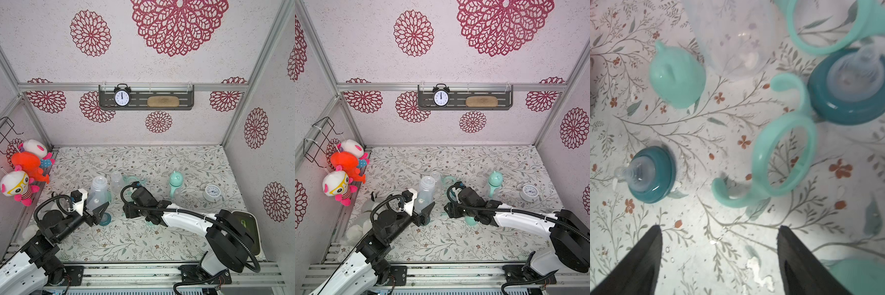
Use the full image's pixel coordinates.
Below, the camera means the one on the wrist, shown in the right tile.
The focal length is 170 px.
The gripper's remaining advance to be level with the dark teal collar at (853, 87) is 83 millimeters.
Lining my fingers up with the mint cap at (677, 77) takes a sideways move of 50 millimeters left.
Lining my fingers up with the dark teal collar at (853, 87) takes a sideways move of 109 millimeters right.
